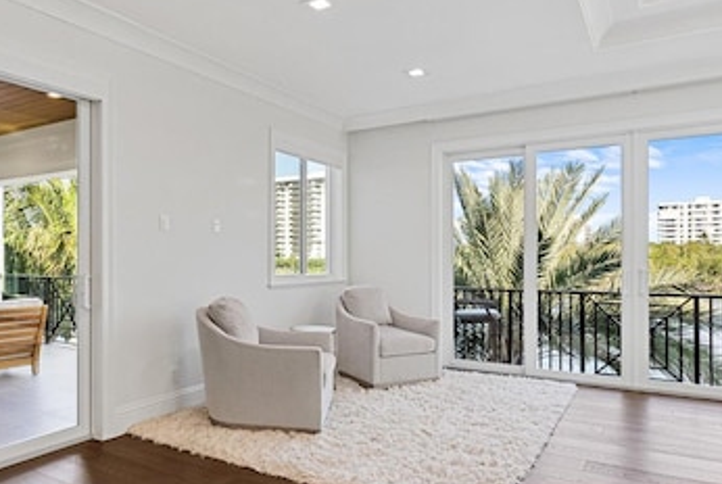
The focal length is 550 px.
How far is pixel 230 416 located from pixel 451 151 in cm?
365

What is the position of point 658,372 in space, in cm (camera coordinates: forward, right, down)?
(518, 259, 116)

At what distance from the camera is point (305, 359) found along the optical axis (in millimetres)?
3598

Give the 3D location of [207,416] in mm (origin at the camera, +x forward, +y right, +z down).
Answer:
(3966, -1152, 1287)

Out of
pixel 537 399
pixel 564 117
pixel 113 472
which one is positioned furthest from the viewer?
pixel 564 117

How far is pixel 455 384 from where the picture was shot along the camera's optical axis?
196 inches

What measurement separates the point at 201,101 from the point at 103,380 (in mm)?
2282

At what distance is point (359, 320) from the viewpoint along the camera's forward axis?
16.4ft

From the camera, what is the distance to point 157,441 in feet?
11.3

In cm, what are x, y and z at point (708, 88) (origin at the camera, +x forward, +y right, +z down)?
(498, 286, -128)

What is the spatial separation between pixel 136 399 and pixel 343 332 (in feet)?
6.56

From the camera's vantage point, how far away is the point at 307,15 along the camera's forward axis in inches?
145

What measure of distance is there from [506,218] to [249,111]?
9.19 feet

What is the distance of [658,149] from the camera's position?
523 cm

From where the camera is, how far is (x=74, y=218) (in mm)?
3508

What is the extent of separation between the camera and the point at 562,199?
557 centimetres

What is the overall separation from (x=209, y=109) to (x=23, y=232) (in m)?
1.80

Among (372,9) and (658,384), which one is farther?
(658,384)

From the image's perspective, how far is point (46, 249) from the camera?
3.41m

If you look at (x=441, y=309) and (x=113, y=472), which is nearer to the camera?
(x=113, y=472)

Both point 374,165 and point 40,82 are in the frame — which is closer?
point 40,82

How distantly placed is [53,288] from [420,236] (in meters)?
3.75

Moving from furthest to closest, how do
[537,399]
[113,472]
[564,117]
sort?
[564,117]
[537,399]
[113,472]
